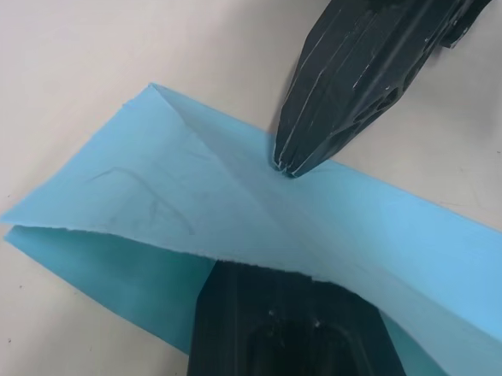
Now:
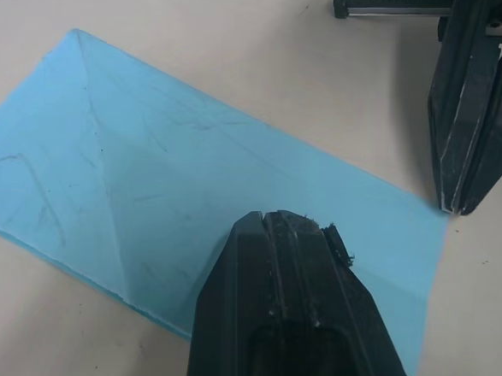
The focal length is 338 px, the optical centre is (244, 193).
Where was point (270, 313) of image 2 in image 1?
on the gripper
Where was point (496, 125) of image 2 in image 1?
moved
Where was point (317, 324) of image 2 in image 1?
on the gripper
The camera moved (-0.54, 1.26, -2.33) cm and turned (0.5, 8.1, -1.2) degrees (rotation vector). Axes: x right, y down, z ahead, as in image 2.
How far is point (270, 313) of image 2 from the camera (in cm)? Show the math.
In image 1: it moves with the camera, so can't triangulate
Depth ≈ 5.8 cm
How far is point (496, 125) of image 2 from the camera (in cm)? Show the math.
In image 1: it moved, so can't triangulate
Depth ≈ 9.6 cm
